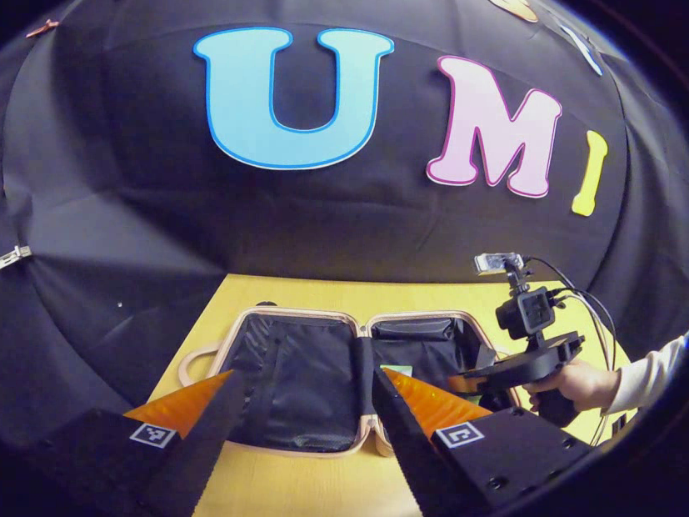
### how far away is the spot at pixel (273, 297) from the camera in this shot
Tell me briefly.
641 millimetres, roughly.

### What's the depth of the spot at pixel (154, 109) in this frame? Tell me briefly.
About 328 millimetres.

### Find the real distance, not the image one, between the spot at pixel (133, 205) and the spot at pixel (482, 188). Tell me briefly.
Close to 781 millimetres.

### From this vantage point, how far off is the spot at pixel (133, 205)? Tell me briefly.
449 millimetres, roughly.

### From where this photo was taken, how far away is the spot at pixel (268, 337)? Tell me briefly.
452 millimetres or so.

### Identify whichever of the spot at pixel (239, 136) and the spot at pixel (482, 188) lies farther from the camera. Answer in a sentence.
The spot at pixel (482, 188) lies farther out.

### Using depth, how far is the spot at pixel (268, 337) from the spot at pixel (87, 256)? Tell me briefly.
Just about 469 millimetres.

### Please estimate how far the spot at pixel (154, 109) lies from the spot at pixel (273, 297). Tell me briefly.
Approximately 559 millimetres.

